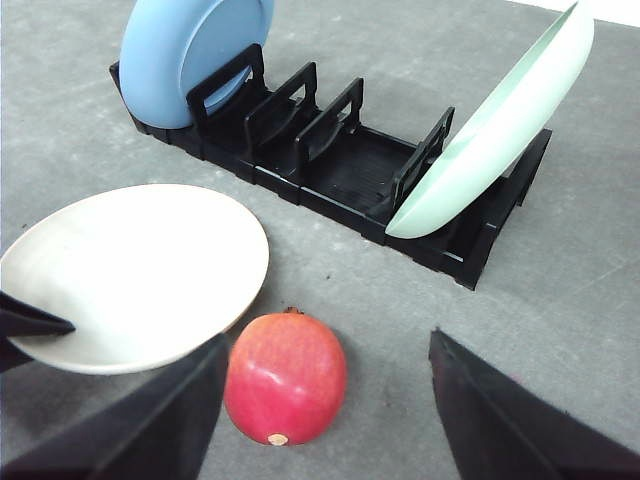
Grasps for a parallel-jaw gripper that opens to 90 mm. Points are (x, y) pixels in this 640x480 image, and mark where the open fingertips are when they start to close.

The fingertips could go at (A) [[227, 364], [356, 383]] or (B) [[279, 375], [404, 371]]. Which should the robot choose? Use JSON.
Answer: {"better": "A", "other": "finger_hits_object"}

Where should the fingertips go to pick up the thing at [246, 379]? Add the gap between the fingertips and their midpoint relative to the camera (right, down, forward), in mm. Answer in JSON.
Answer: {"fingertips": [[217, 407], [354, 355]], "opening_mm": 90, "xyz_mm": [-26, 89, 285]}

